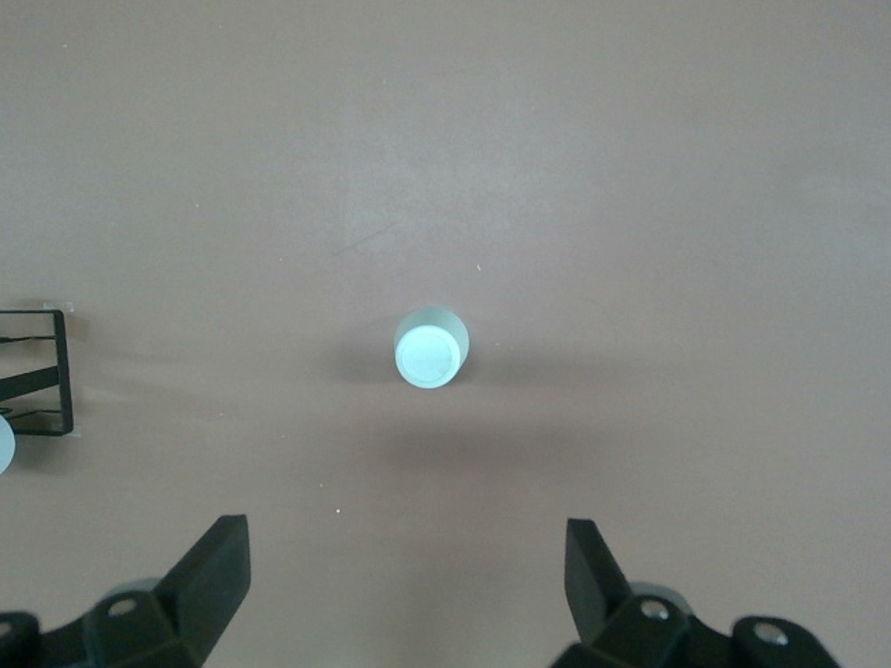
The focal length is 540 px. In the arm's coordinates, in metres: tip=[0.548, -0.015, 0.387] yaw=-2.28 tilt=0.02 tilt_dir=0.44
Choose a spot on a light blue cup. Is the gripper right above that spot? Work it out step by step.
Light blue cup: at (432, 344)
Where the gripper would land: (440, 367)
Gap right in the picture ~ -0.006 m
Gap up in the picture ~ 0.021 m
Picture right, in the arm's axes = (cos(yaw), sin(yaw)) = (cos(-2.28), sin(-2.28)) = (-0.651, -0.759)
Picture up, in the arm's axes = (-sin(yaw), cos(yaw)) = (0.759, -0.651)
Move = gap right * picture right + gap up * picture up = -0.006 * (-0.651, -0.759) + 0.021 * (0.759, -0.651) = (0.020, -0.009) m
New position = tip + move = (0.548, -0.015) + (0.020, -0.009) = (0.568, -0.024) m
Distance to move = sqrt(0.020**2 + (-0.009)**2) = 0.022 m
Lined up (within 0.02 m)? 0.022 >= 0.02, so no
